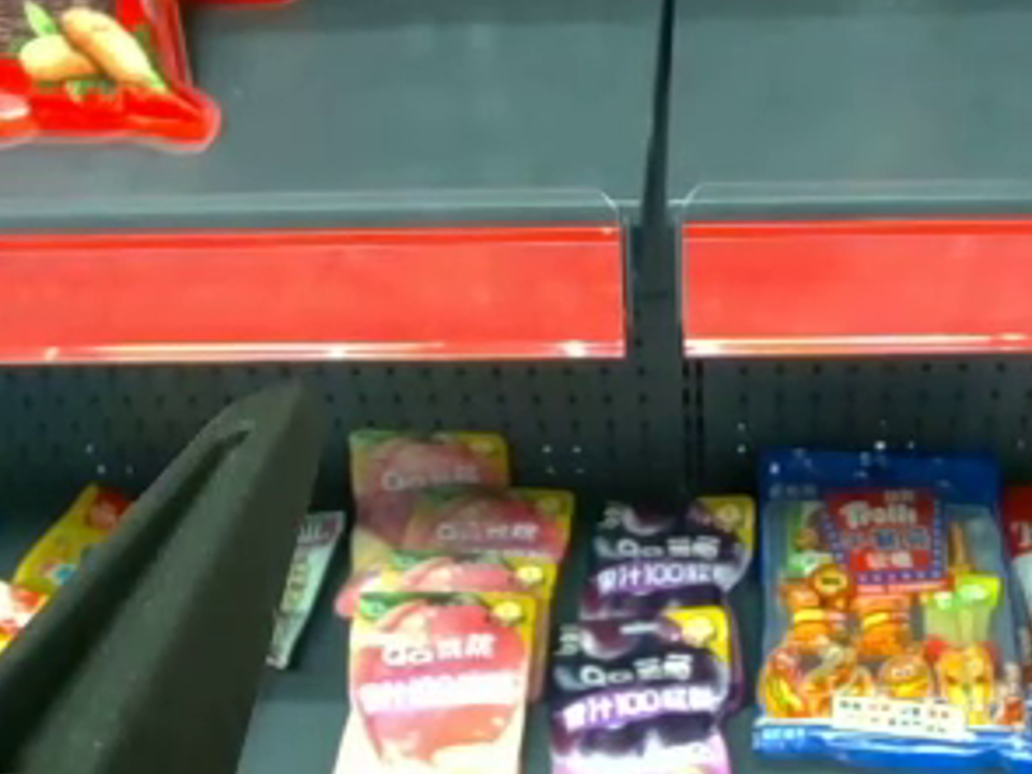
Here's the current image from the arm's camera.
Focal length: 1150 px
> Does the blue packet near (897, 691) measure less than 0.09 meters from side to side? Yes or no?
No.
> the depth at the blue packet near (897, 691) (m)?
0.658 meters.
